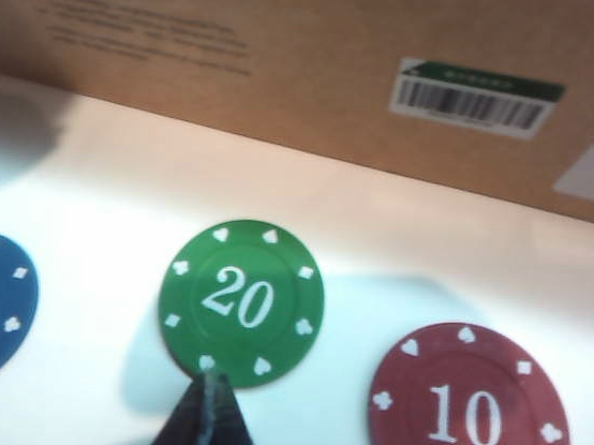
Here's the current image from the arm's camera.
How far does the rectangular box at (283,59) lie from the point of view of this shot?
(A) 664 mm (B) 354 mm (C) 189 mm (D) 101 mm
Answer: D
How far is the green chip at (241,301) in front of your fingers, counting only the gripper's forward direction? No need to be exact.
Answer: 20 mm
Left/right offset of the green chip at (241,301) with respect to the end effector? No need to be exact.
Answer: right by 5 mm
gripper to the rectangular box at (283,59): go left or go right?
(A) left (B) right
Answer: B
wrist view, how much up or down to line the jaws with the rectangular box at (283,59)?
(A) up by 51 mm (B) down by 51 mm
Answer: A
